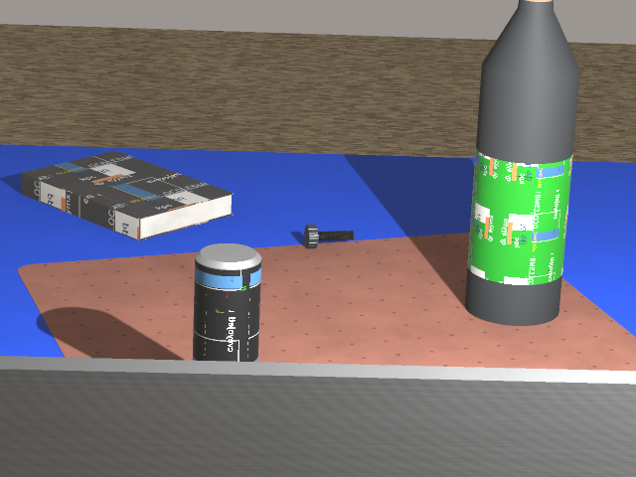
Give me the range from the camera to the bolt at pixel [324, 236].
~2.05 metres
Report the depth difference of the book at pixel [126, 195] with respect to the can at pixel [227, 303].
~0.49 metres
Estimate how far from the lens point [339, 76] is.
~5.99 metres
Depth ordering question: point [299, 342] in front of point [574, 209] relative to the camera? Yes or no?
yes
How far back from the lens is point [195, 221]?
~2.10 metres
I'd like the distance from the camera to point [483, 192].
~1.85 metres
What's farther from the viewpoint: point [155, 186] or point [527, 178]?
point [155, 186]
